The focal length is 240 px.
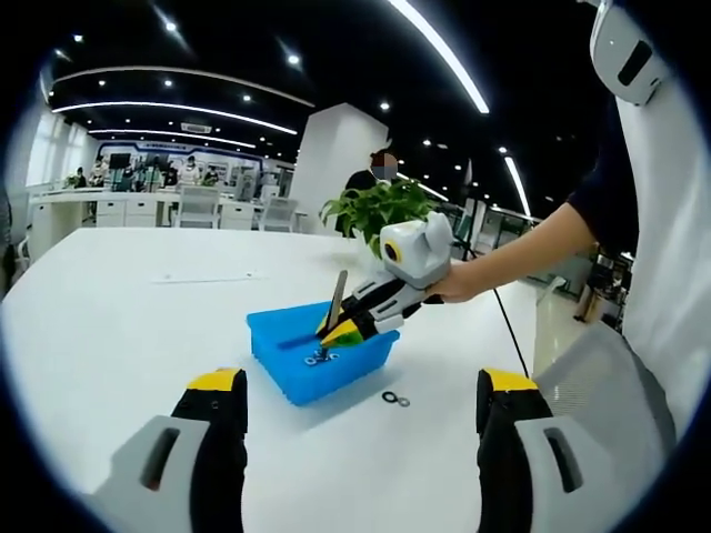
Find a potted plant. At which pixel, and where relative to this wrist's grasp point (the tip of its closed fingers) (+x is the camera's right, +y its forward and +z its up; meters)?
(371,210), offset (0.032, 0.615, 0.239)

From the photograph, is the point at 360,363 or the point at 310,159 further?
the point at 310,159

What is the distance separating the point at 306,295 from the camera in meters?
0.482

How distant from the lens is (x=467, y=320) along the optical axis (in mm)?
542

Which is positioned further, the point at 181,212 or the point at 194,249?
the point at 181,212

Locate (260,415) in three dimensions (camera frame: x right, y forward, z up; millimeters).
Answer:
(-95, 175, -141)

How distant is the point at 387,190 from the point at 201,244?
0.658 meters

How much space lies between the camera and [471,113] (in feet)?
8.777

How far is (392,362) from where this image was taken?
0.321m

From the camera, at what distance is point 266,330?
27.5cm

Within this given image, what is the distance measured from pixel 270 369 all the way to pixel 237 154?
6.177 metres

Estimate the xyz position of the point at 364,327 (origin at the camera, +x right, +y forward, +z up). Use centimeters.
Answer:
(0.5, 25.5, -6.7)

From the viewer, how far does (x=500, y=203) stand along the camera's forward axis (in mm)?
4786

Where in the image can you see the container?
[318, 361]

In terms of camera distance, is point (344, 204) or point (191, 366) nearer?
point (191, 366)

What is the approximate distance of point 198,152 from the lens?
4.181 meters

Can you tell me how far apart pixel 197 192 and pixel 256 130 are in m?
3.639

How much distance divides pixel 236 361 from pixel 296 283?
0.310m

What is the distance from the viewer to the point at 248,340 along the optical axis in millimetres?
285
